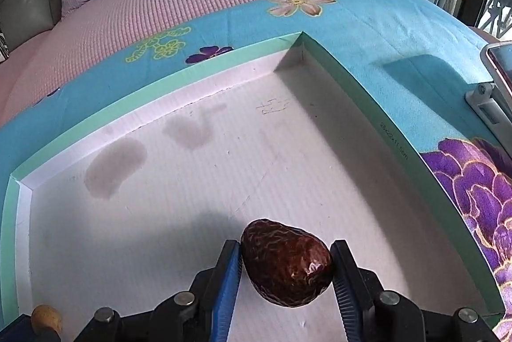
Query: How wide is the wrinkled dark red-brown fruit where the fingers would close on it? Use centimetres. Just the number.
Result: 4.0
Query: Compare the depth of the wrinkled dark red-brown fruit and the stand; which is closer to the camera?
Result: wrinkled dark red-brown fruit
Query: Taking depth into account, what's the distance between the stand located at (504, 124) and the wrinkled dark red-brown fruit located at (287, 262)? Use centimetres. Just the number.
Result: 21.2
